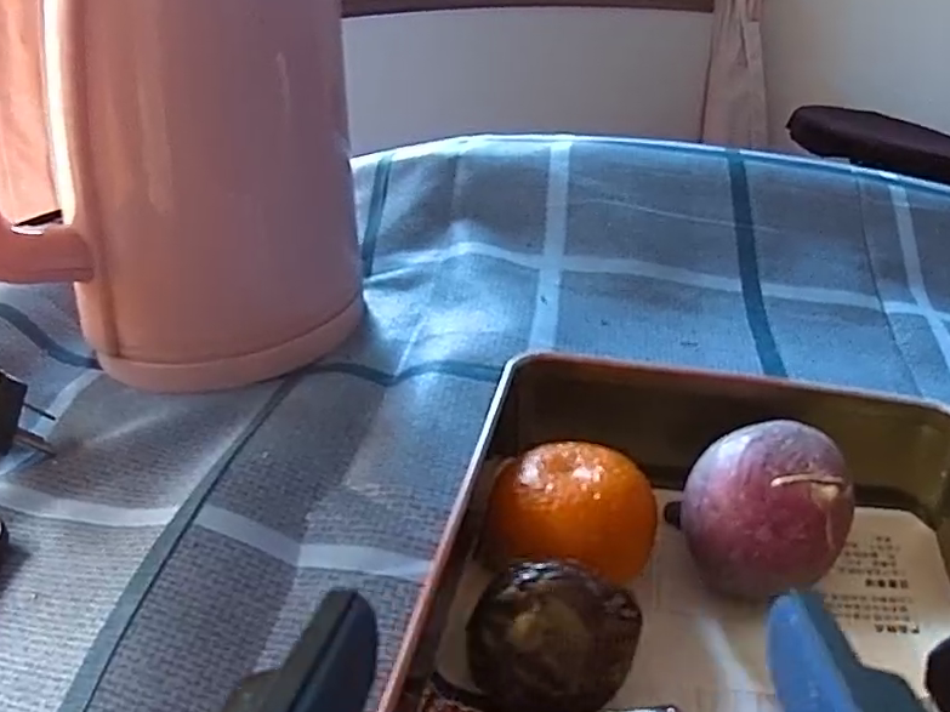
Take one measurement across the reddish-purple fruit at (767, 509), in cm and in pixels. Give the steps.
Real size ~ 4.6 cm
Edge pixels: (685, 535), (850, 483)
Size in the image = sqrt((850 - 685)**2 + (535 - 483)**2) = 173 px
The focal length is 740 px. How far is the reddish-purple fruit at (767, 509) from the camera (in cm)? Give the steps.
Distance from the camera = focal length * real size / size in the image = 740 * 4.6 / 173 = 19.7 cm
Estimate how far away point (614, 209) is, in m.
0.391
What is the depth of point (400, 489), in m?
0.243
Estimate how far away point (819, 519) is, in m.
0.182
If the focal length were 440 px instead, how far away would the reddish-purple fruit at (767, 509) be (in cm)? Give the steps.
Distance from the camera = focal length * real size / size in the image = 440 * 4.6 / 173 = 11.7 cm
